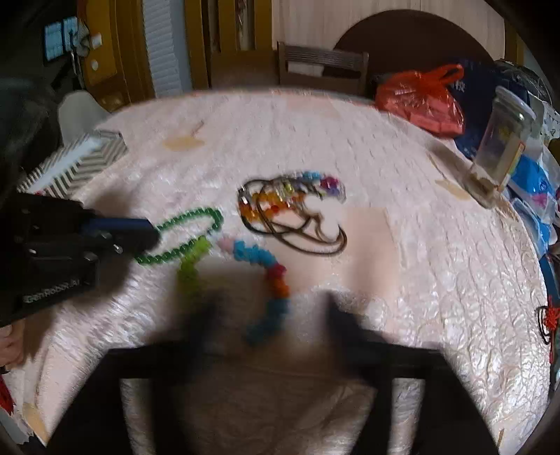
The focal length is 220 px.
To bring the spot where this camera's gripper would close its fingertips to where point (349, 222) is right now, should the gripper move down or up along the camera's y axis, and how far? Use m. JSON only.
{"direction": "up", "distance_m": 0.050}

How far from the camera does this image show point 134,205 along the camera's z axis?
0.18 m

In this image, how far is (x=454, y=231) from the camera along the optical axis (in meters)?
0.16

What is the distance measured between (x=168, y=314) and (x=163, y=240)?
0.06m

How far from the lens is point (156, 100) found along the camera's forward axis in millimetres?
519

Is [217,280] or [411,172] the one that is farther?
[411,172]

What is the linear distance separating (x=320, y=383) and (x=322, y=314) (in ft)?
0.14

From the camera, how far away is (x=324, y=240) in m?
0.15

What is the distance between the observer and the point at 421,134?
30.3 centimetres

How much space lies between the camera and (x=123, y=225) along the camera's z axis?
123mm

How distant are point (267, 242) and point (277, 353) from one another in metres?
0.08

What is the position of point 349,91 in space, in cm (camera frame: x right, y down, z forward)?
(34.2, -63.9, 71.7)

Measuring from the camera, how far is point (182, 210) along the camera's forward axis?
177 millimetres

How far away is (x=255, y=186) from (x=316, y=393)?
170 millimetres

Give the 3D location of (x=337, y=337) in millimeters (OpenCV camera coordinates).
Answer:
(38, 56, 109)

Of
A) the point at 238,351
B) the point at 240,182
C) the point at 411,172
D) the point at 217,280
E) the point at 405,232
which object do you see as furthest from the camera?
the point at 411,172

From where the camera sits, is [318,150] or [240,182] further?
[318,150]

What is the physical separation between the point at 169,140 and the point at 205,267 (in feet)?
0.81

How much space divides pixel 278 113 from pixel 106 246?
1.134 feet

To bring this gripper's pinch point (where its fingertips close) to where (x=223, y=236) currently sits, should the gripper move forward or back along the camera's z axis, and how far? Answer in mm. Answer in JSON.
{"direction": "forward", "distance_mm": 29}

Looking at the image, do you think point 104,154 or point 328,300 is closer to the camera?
point 328,300

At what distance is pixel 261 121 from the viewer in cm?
30.8

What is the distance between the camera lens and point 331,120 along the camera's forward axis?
0.32 m

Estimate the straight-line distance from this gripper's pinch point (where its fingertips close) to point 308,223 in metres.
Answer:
0.07

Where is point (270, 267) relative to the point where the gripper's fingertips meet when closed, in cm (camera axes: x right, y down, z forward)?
(-0.1, -1.8, 0.9)

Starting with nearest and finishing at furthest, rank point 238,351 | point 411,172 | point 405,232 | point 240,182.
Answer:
1. point 238,351
2. point 405,232
3. point 240,182
4. point 411,172

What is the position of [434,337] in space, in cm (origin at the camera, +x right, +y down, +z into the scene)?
(11.0, 6.6, 10.1)
